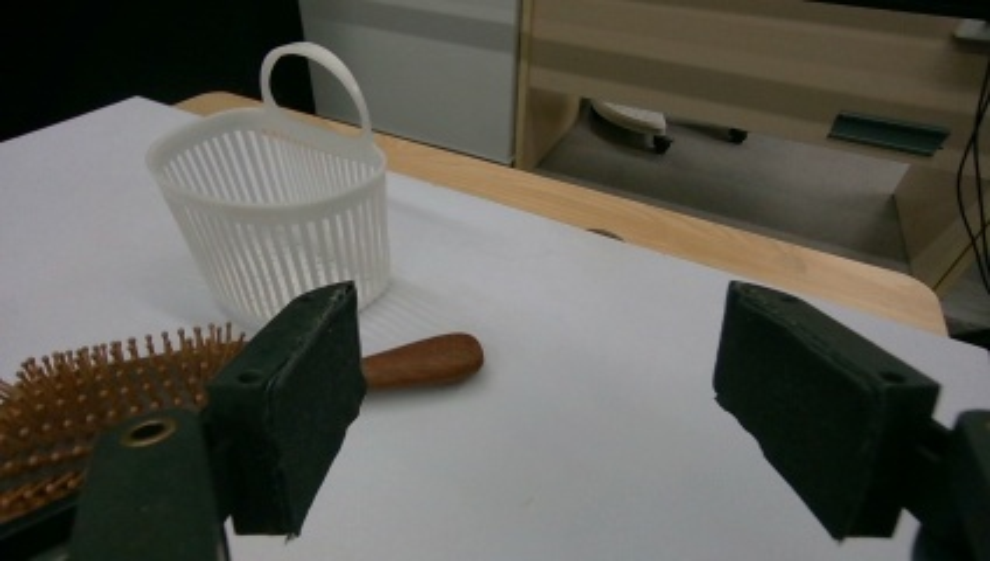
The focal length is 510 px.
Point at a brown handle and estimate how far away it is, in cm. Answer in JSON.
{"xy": [442, 358], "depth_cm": 27.8}
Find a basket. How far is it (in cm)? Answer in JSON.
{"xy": [269, 181], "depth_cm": 35.8}
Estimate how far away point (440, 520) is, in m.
0.229
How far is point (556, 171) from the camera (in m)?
1.697
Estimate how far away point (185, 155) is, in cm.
31.7
